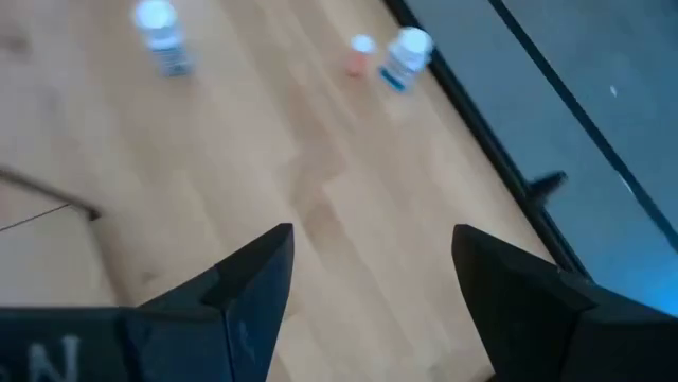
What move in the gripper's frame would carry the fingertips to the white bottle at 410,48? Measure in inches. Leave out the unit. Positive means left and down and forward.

(-3.2, -2.9, 15.1)

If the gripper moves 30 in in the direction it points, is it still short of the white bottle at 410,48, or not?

no

